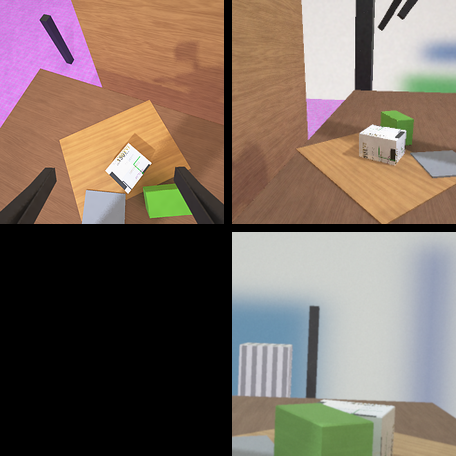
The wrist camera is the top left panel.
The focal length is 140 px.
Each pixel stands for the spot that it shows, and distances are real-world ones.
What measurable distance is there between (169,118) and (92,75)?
4.148 ft

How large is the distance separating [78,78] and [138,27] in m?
1.09

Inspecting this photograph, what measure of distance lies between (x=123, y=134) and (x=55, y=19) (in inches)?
87.50

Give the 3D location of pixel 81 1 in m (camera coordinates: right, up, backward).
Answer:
(-0.124, 0.444, -0.554)

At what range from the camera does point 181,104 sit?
95.9 cm

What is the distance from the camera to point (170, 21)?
0.48 metres

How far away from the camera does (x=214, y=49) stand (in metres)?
0.51

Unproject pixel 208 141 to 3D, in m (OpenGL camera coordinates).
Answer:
(0.260, -0.081, -0.360)

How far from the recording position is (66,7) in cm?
199.4

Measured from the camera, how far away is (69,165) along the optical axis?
380 mm

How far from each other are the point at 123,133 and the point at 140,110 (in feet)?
0.29

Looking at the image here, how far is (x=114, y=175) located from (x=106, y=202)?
88 millimetres

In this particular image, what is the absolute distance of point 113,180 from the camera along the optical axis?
0.35 m

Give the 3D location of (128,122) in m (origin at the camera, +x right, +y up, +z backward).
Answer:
(0.050, -0.032, -0.402)

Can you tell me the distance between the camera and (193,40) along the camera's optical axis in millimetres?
514

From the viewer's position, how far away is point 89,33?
69.0 cm

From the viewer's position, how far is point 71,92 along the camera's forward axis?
46.5 cm
